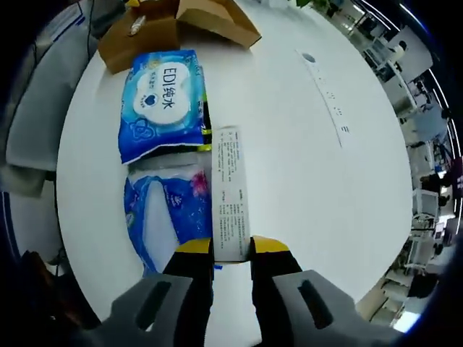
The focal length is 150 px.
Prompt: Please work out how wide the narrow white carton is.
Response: 2.7 cm

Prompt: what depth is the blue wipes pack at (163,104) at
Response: 15.6 cm

